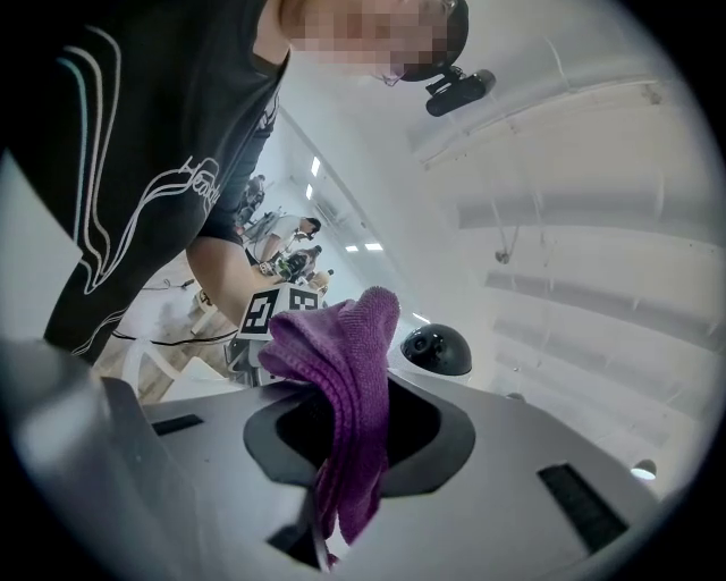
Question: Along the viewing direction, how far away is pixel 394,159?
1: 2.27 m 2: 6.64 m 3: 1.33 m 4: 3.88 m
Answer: 1: 2.27 m

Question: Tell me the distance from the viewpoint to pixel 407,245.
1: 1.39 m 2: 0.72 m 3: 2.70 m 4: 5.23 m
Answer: 3: 2.70 m

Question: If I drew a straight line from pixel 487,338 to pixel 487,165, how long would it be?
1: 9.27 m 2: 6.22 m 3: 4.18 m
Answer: 3: 4.18 m

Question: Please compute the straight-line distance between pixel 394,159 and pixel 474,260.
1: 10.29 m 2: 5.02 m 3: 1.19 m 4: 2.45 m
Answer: 4: 2.45 m

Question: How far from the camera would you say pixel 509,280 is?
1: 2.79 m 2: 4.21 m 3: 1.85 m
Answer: 1: 2.79 m

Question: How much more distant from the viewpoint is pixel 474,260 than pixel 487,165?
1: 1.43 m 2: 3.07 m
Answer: 1: 1.43 m

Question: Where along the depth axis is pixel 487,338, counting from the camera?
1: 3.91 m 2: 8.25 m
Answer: 1: 3.91 m

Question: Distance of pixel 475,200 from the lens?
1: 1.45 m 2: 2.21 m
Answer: 2: 2.21 m

